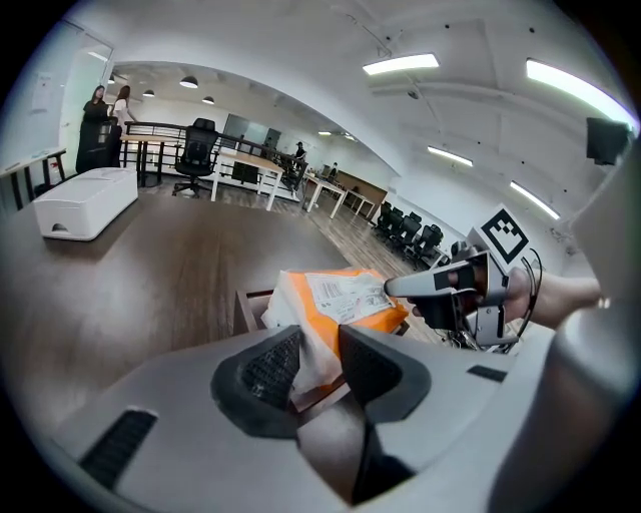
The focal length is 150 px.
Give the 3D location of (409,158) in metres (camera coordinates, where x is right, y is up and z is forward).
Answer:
(3.065, 3.256, 4.241)

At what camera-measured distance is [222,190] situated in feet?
7.776

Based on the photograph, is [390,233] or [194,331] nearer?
[194,331]

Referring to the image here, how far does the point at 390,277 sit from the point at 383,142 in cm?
377.7

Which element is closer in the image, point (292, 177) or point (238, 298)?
point (238, 298)

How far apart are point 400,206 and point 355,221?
1824 millimetres

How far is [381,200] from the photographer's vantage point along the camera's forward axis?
5026 mm

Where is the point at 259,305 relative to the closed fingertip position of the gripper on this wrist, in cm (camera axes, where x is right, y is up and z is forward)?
(-6.9, 0.0, 3.5)

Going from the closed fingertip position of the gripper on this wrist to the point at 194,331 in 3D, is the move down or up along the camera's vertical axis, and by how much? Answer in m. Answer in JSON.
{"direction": "down", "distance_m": 0.049}

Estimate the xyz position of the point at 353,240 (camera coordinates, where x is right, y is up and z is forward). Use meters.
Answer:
(0.678, 0.258, 3.022)

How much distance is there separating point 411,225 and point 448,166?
8.383ft

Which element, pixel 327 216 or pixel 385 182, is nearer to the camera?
pixel 327 216

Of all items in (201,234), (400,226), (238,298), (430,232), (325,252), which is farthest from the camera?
(400,226)

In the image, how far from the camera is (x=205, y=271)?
0.239 meters

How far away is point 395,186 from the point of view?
188.31 inches

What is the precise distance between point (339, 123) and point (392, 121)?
1.814 meters

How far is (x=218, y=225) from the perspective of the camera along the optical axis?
0.363 m

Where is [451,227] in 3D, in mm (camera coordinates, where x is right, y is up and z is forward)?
(3788, 740, 3520)

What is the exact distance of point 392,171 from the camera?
4586 mm

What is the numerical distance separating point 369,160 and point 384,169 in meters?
0.695

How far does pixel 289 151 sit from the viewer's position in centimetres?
505.2

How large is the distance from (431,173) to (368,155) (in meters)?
2.331

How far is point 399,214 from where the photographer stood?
3.657m

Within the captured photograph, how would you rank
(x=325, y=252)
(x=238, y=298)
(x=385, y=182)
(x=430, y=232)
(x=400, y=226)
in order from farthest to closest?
1. (x=385, y=182)
2. (x=400, y=226)
3. (x=430, y=232)
4. (x=325, y=252)
5. (x=238, y=298)

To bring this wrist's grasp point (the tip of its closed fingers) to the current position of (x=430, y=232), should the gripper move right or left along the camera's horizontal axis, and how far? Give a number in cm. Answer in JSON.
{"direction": "right", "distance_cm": 250.5}

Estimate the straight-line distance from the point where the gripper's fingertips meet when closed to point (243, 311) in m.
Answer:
0.079

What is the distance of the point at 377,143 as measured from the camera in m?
3.483
